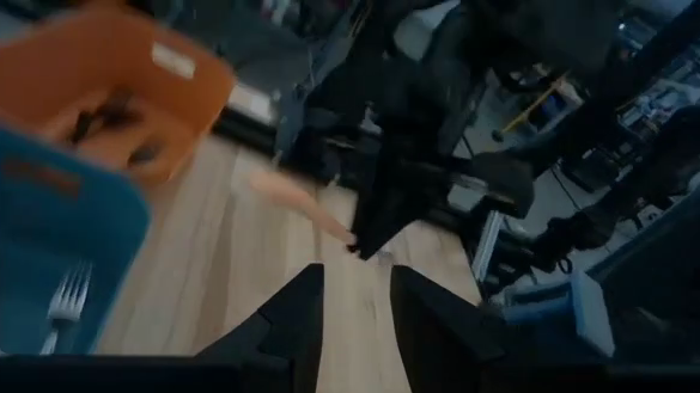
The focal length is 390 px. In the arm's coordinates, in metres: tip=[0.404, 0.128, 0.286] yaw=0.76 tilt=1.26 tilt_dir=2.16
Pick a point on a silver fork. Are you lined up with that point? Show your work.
Silver fork: pixel (67, 302)
Spot straight below the gripper: below the picture
Offset right in the picture ≈ -0.131 m
Offset up in the picture ≈ 0.138 m
Picture right, in the arm's axes = (cos(yaw), sin(yaw)) = (cos(0.76), sin(0.76)) = (0.725, 0.689)
Picture up, in the arm's axes = (-sin(yaw), cos(yaw)) = (-0.689, 0.725)
Move = offset right * picture right + offset up * picture up = -0.131 * (0.725, 0.689) + 0.138 * (-0.689, 0.725) = (-0.190, 0.010) m
New position = tip + move = (0.404, 0.128) + (-0.190, 0.010) = (0.214, 0.138) m
Length of the move = sqrt((-0.190)^2 + 0.010^2) = 0.190 m
Lined up (within 0.02 m)? 0.190 >= 0.02, so no
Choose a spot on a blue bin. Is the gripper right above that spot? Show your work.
Blue bin: pixel (61, 210)
Spot straight below the gripper: below the picture
Offset right in the picture ≈ -0.163 m
Offset up in the picture ≈ 0.190 m
Picture right, in the arm's axes = (cos(yaw), sin(yaw)) = (cos(0.76), sin(0.76)) = (0.725, 0.689)
Picture up, in the arm's axes = (-sin(yaw), cos(yaw)) = (-0.689, 0.725)
Move = offset right * picture right + offset up * picture up = -0.163 * (0.725, 0.689) + 0.190 * (-0.689, 0.725) = (-0.249, 0.025) m
New position = tip + move = (0.404, 0.128) + (-0.249, 0.025) = (0.155, 0.153) m
Length of the move = sqrt((-0.249)^2 + 0.025^2) = 0.250 m
Lined up (within 0.02 m)? 0.250 >= 0.02, so no
